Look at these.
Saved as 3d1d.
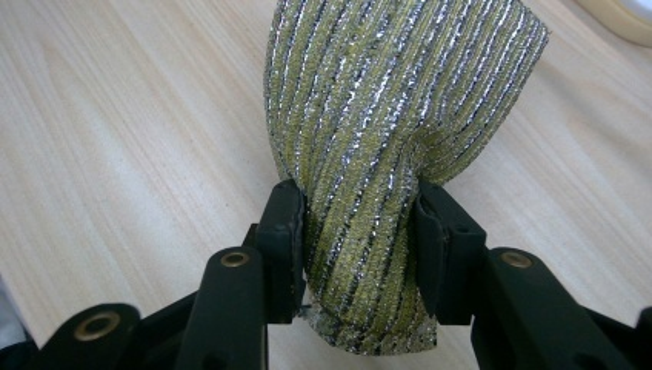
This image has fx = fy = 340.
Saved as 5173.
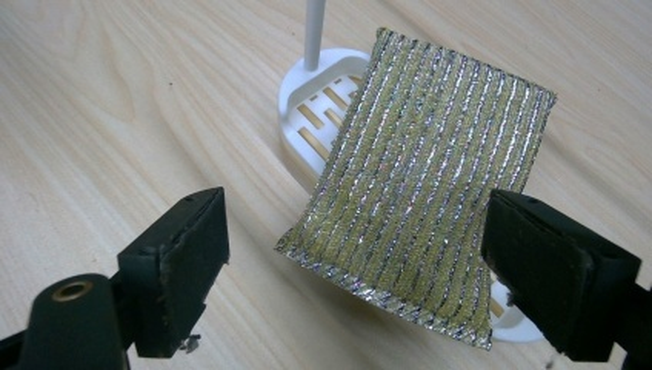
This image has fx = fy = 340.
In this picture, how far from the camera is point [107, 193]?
It's 16.8 cm away.
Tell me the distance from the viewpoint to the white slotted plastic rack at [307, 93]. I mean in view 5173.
Its depth is about 17.6 cm.
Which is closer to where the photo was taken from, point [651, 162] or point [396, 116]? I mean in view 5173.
The nearer one is point [396, 116].
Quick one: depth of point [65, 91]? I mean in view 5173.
Point [65, 91] sits about 18.7 cm away.
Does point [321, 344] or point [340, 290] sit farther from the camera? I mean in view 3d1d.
I think point [321, 344].
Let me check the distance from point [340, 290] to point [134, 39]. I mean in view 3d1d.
Roughly 16.6 cm.
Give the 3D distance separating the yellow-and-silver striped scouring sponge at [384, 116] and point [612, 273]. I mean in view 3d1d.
It's about 13.0 cm.
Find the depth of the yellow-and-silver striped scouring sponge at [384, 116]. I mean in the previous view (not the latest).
About 8.2 cm from the camera.
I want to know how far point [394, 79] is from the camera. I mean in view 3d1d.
Roughly 8.2 cm from the viewpoint.
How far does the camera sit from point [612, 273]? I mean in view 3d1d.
Its depth is about 13.8 cm.
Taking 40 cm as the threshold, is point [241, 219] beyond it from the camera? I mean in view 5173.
no
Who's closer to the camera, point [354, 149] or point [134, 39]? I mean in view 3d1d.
It looks like point [354, 149] is nearer.
